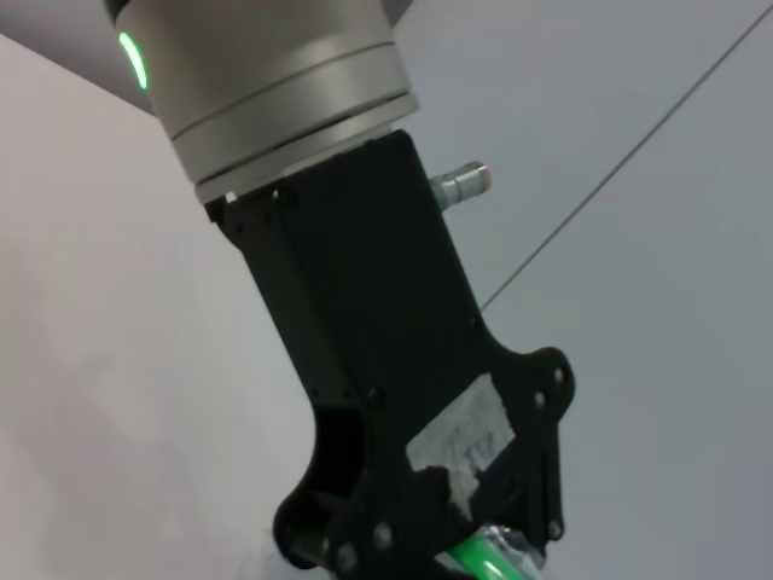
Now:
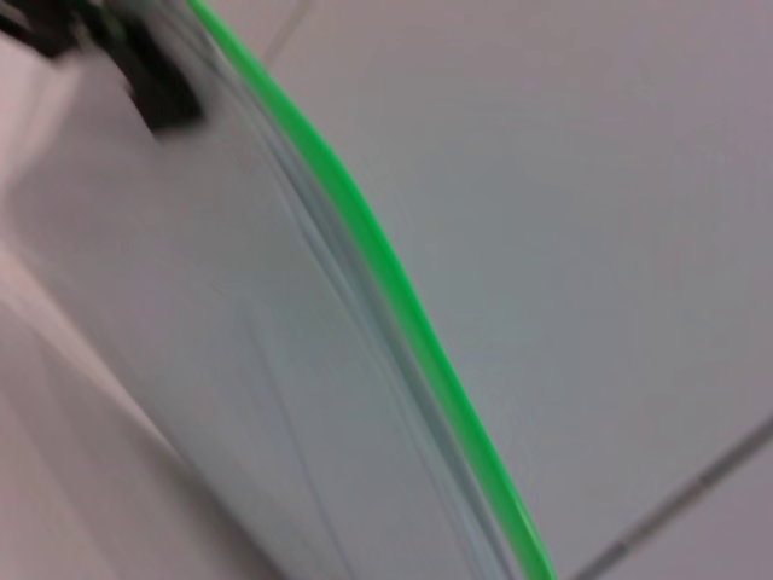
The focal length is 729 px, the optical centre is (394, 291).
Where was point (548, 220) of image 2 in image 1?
out of view
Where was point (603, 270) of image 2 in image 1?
out of view
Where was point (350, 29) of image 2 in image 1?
[614, 292]
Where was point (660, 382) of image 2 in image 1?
out of view
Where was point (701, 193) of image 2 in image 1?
out of view
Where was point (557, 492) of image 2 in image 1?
out of view
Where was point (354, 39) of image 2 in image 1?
[617, 302]
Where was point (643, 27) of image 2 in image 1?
out of view
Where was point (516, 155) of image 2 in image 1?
out of view
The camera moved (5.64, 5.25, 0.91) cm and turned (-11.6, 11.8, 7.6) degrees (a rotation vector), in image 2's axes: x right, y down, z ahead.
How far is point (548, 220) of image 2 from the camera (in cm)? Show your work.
Match in image 1: out of view, so can't triangulate
Depth by eye ≈ 31.9 cm
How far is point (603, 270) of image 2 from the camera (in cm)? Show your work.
Match in image 1: out of view, so can't triangulate
Depth by eye ≈ 29.7 cm
